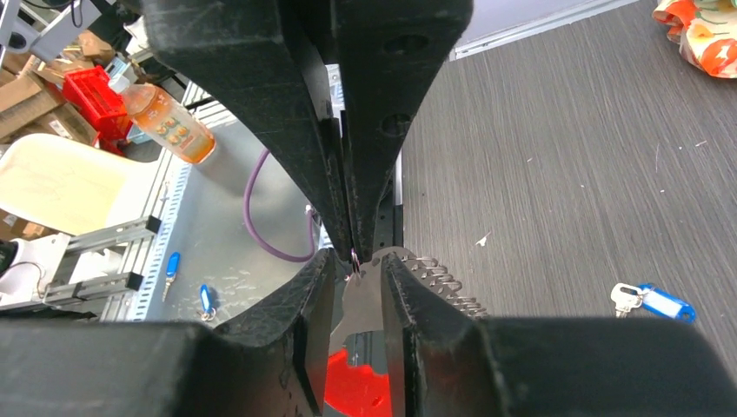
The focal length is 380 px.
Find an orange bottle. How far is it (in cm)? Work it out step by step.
Position in the image: (162, 117)
Endpoints: (146, 133), (174, 100)
Apparent span = √((174 − 146)² + (133 − 100)²) = 43 px
Real span ≈ 7.8 cm
Depth = focal length × real span / apparent span = 380 × 7.8 / 43 = 68.9 cm
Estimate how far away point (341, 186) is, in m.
0.118
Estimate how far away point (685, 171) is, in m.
0.387
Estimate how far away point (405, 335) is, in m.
0.074
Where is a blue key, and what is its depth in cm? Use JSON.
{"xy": [661, 303], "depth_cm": 34.1}
